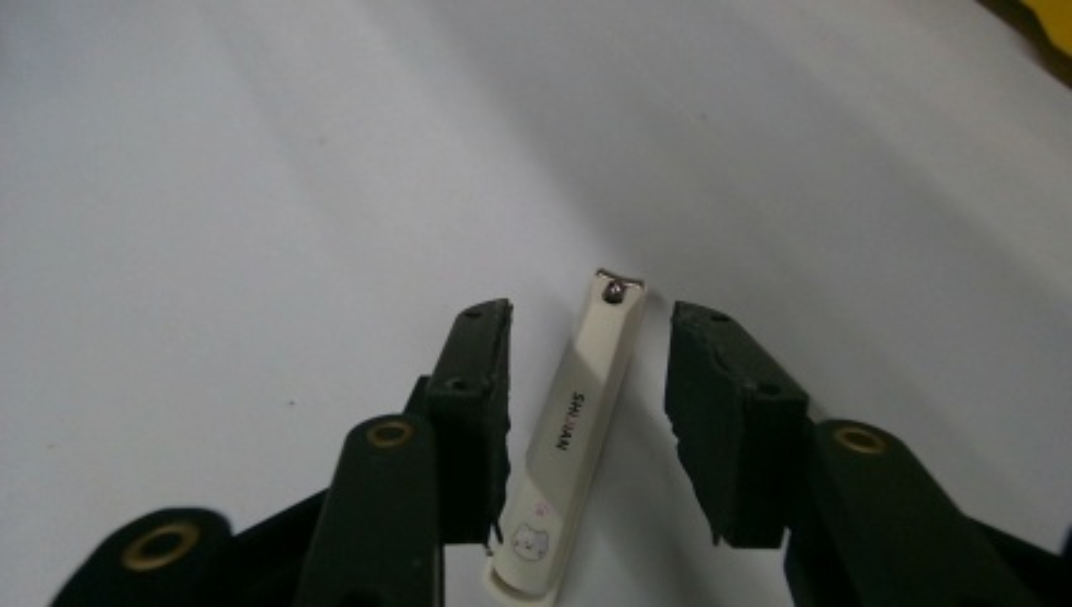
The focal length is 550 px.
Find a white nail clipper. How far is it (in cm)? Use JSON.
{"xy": [544, 502], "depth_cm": 11.2}
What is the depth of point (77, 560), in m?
0.128
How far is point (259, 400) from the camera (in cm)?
13.5
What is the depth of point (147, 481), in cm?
13.2
